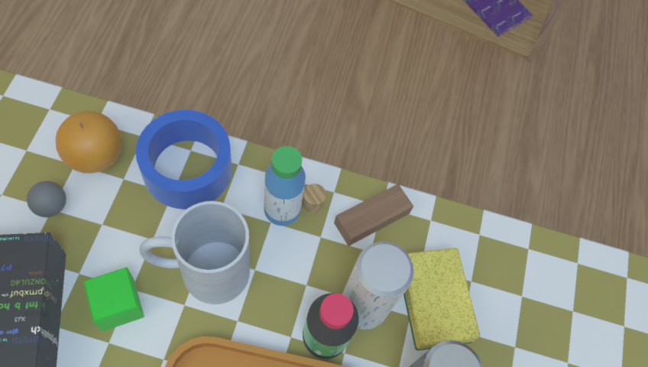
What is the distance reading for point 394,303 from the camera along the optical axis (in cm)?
61.4

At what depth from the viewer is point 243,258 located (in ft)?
1.999

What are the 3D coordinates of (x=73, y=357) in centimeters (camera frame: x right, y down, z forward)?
(-25.3, 17.6, 65.1)

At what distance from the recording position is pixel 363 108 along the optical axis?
1.873 meters

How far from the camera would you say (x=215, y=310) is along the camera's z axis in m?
0.685

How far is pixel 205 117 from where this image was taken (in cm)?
73.1

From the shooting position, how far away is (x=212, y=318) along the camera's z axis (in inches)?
26.83

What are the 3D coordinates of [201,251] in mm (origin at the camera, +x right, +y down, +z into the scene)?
(-135, 75, 708)

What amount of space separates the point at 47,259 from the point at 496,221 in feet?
1.623

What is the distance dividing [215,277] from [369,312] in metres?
0.153

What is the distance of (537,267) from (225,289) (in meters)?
0.359

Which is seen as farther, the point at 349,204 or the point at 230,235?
the point at 349,204

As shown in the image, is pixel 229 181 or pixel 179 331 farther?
pixel 229 181

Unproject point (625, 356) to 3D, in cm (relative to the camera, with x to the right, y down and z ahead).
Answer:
(33.1, 19.0, 70.7)

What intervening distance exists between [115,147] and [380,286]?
340mm

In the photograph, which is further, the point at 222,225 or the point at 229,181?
the point at 229,181

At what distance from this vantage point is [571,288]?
0.736 metres

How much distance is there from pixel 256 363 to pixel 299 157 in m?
0.218

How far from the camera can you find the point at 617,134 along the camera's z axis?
6.294ft

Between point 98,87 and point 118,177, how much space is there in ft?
3.865

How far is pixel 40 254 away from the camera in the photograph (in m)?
0.628
